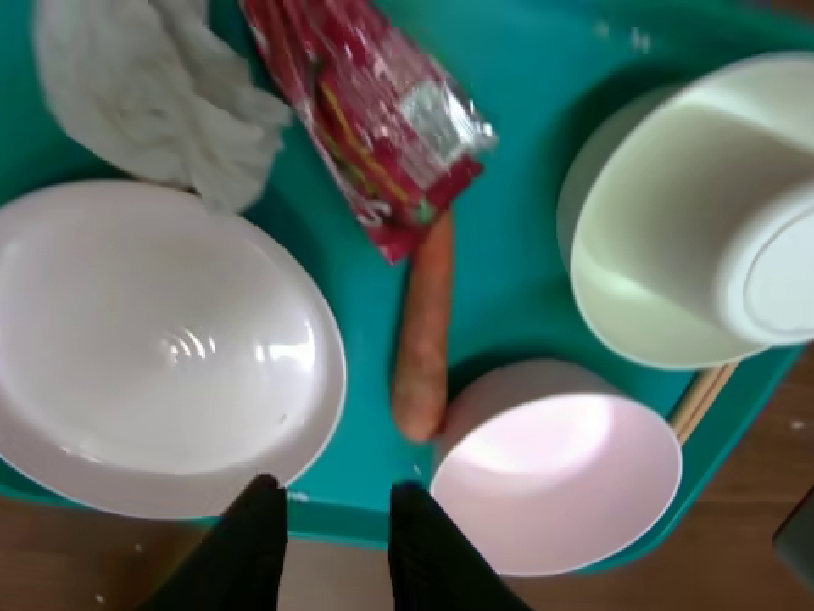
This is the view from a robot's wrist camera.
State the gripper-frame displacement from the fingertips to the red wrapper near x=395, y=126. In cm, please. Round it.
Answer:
right by 2 centimetres / up by 4 centimetres / forward by 15 centimetres
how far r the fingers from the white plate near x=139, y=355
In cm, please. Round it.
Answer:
20 centimetres
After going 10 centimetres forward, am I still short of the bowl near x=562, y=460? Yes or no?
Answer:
yes
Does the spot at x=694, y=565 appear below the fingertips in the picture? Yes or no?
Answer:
yes
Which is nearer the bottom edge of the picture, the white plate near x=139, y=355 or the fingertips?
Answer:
the fingertips
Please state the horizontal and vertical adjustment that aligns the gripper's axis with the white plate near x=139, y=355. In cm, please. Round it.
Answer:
left by 10 centimetres / down by 7 centimetres
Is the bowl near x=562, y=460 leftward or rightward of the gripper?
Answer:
right
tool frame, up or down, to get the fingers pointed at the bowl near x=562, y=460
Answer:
down
